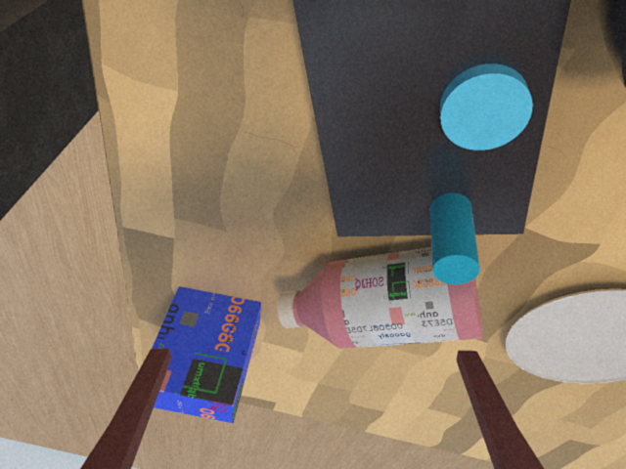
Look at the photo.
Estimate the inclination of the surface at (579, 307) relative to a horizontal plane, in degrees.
Around 0°

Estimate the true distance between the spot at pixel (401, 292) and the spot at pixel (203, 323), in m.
Around 0.19m

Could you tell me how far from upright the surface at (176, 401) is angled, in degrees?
Around 90°

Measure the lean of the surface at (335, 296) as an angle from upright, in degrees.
Around 29°

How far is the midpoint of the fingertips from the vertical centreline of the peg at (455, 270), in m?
Around 0.08m

